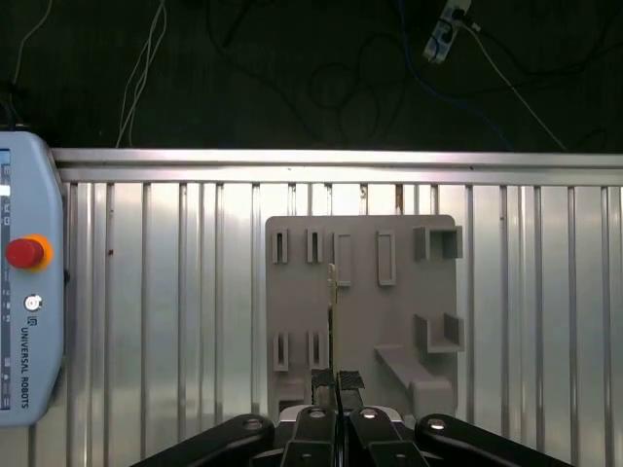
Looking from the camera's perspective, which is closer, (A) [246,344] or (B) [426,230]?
(B) [426,230]

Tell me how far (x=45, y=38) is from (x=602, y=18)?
187.8cm

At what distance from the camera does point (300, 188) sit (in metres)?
0.428

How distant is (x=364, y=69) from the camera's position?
127.6 cm

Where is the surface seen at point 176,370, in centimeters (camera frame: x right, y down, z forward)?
(-14.5, 14.3, 41.8)

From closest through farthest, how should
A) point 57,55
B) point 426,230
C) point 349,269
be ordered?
1. point 426,230
2. point 349,269
3. point 57,55

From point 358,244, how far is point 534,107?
1211 millimetres

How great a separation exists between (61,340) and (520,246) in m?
0.502

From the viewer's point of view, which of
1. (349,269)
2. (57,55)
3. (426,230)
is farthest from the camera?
(57,55)

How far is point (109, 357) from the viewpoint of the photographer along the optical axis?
41.6 centimetres

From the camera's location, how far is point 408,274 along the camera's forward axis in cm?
42.0

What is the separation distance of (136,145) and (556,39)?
4.771 feet

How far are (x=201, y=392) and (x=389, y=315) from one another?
221mm

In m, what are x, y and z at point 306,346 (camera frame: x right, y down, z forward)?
(-0.004, 0.115, 0.414)

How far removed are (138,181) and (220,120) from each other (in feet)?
2.956

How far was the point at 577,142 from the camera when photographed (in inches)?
50.76

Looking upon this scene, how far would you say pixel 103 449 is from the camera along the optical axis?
41.2 centimetres

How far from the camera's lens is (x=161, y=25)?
4.166ft

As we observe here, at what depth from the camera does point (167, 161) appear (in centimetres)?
42.4

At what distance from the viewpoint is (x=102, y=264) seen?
0.418 meters

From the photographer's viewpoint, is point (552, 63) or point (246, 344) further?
point (552, 63)

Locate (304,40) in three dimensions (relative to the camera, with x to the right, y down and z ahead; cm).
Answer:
(-1.9, -66.1, 127.3)

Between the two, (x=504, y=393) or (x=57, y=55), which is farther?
(x=57, y=55)
